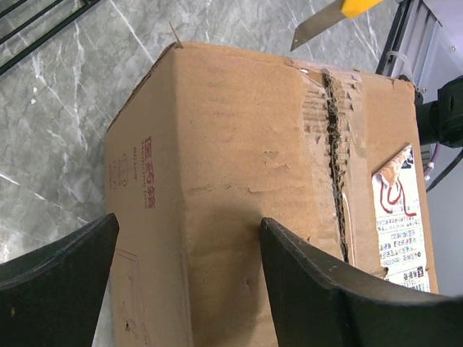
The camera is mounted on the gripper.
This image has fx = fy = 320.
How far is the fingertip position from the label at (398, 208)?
About 14.2 cm.

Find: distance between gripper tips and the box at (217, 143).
About 4.0 cm.

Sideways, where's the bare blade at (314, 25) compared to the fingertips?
Right by 6.5 cm.

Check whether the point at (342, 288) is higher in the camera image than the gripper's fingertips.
No.

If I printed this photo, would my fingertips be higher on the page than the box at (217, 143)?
No.

